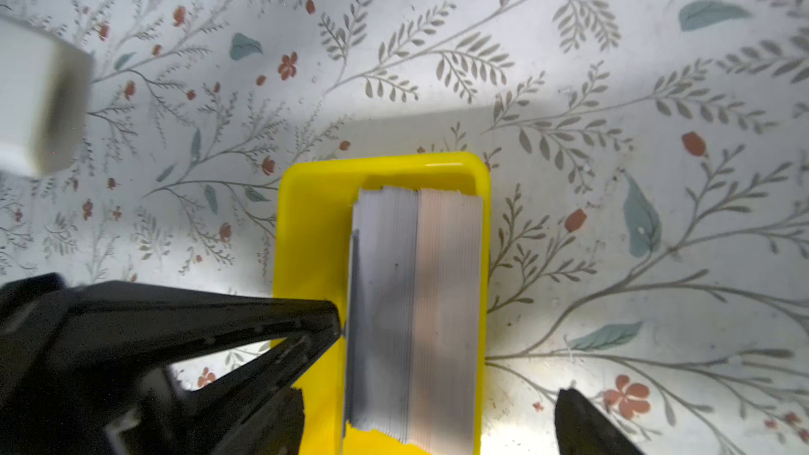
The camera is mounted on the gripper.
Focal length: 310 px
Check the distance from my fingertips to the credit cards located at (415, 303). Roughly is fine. 31 millimeters
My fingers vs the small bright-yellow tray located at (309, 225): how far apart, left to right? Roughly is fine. Left 57 millimeters
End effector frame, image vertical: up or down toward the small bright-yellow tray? Up
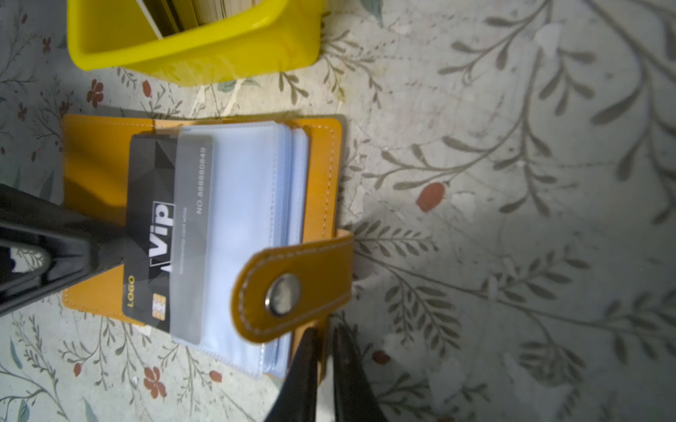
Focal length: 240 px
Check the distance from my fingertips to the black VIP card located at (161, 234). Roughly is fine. 88 millimeters
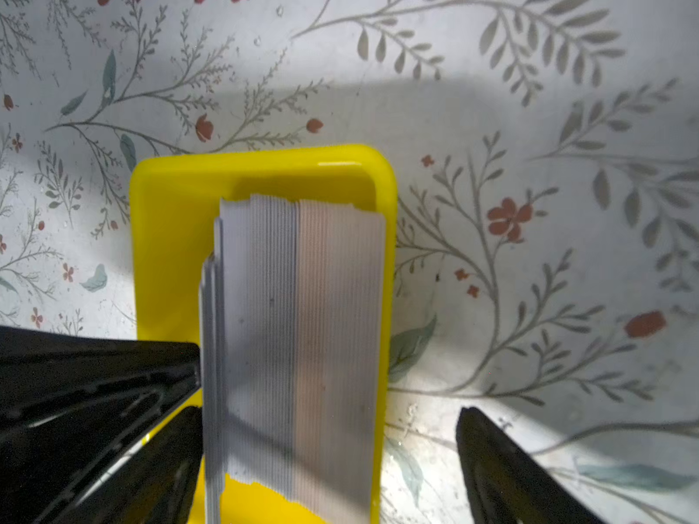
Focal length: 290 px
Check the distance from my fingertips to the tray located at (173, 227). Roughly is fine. 85 millimeters
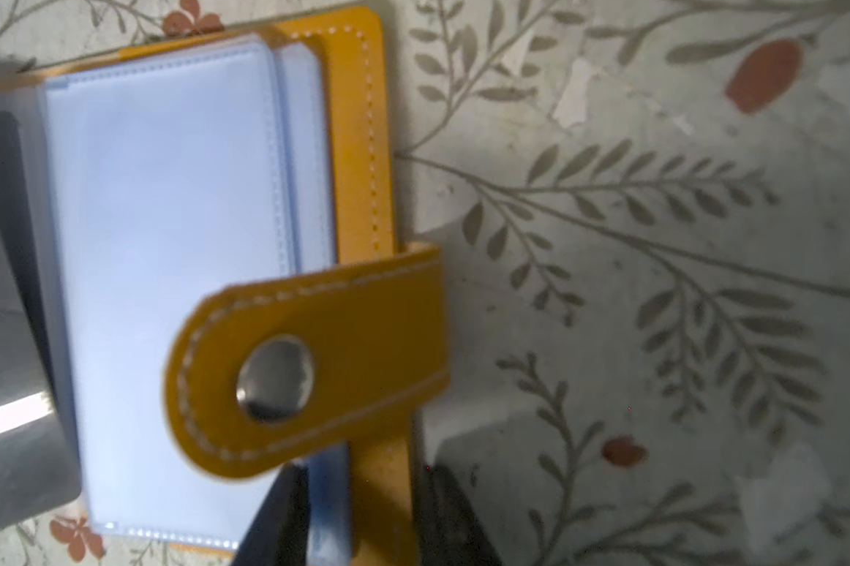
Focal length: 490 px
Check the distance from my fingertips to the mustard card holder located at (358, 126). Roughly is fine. 65 millimeters
